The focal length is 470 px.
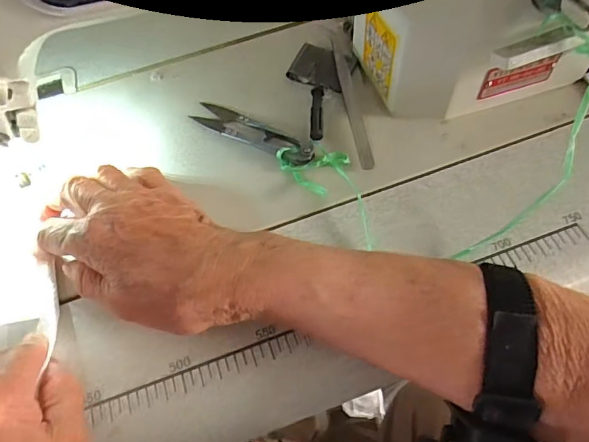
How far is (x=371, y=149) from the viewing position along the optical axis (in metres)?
0.32

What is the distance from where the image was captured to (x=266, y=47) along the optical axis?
376 mm

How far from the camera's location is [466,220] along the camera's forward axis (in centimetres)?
29.0

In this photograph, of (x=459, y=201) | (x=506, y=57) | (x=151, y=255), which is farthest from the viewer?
(x=459, y=201)

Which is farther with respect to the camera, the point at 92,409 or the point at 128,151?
the point at 128,151

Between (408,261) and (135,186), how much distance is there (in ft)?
0.54

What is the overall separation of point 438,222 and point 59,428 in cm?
23.2

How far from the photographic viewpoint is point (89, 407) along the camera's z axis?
24.7cm

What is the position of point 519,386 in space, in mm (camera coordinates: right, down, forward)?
(100, 74, 207)

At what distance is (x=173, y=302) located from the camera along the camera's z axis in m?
0.23

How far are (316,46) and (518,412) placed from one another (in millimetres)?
289

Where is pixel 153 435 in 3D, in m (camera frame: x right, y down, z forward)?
(-0.074, 0.113, 0.245)

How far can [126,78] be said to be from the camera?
14.47 inches

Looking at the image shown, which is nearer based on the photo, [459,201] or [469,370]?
[469,370]

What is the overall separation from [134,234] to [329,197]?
0.13 metres

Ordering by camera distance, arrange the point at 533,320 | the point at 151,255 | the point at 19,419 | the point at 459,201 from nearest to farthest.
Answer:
1. the point at 19,419
2. the point at 533,320
3. the point at 151,255
4. the point at 459,201

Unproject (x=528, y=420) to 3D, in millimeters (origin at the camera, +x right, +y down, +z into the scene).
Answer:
(104, 88, 206)

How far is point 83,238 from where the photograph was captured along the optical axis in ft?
0.79

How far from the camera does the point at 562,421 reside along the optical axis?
0.679 feet

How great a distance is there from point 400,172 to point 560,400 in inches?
6.32

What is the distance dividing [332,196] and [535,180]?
0.13 meters

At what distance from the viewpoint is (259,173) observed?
318 millimetres

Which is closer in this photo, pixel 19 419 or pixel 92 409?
pixel 19 419
